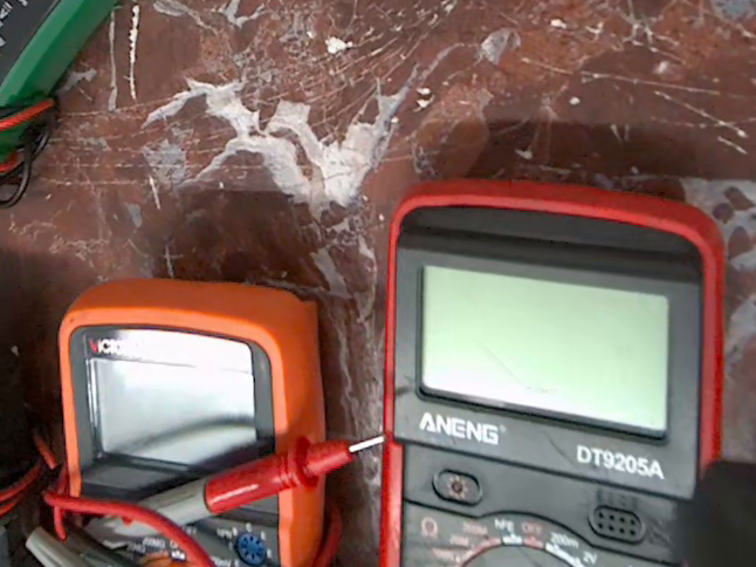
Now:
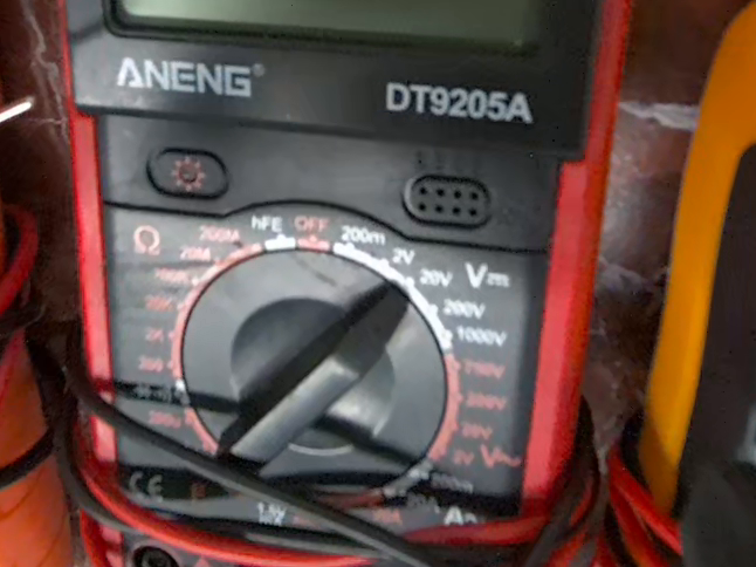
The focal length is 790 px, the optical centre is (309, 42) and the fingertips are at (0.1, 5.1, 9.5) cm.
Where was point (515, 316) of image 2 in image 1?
out of view
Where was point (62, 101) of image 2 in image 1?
[366, 427]
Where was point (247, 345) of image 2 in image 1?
out of view
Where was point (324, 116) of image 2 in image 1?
[540, 461]
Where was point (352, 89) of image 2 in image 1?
[557, 447]
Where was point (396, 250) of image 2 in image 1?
[584, 552]
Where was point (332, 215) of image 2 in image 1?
[545, 524]
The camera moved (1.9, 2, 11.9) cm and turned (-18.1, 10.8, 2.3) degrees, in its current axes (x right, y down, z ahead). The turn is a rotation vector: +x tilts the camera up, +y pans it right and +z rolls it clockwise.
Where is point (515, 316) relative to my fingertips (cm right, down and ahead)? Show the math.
Same point in image 1: out of view, so can't triangulate
Depth by eye ≈ 12.2 cm
Right of the camera ≈ 3.2 cm
Down from the camera ≈ 4.0 cm
Offset = (right, down, depth) - fingertips = (3.2, 4.0, 12.2) - (0.1, 5.1, 9.5) = (3.1, -1.1, 2.7) cm
Would closing now pinch that exact spot? no
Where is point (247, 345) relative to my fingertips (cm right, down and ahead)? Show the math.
Same point in image 1: out of view, so can't triangulate
Depth by eye ≈ 13.2 cm
Right of the camera ≈ -1.0 cm
Down from the camera ≈ 4.7 cm
Offset = (right, down, depth) - fingertips = (-1.0, 4.7, 13.2) - (0.1, 5.1, 9.5) = (-1.1, -0.4, 3.7) cm
Would closing now pinch that exact spot? no
